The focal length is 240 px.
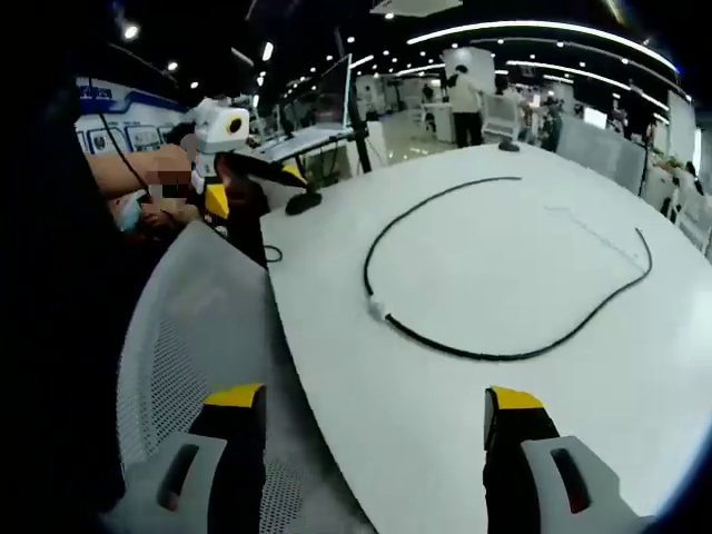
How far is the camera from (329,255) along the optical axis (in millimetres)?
369

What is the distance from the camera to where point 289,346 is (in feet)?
0.846

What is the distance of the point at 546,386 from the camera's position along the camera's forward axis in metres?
0.161

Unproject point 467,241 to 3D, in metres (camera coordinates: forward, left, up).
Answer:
(0.334, -0.155, 0.052)

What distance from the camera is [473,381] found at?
7.52 inches

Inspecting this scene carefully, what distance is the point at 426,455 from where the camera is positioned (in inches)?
5.94

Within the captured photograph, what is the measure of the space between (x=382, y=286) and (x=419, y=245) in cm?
9.7

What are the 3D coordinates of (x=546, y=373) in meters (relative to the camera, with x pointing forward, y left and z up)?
(0.171, -0.183, -0.098)

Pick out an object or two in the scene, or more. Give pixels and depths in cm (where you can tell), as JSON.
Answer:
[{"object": "gland", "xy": [376, 309], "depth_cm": 27.6}, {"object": "mesh chair", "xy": [189, 323]}]

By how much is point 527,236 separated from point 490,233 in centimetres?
7.0

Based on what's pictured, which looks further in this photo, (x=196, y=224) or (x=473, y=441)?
(x=196, y=224)

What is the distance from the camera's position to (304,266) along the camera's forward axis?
36.1cm

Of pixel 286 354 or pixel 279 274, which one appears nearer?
pixel 286 354

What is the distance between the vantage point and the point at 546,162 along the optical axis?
56.6cm

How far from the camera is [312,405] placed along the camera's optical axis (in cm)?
20.2

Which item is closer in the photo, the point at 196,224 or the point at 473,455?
the point at 473,455

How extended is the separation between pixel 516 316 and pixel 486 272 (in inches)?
3.07

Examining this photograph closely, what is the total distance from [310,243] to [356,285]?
5.73 inches
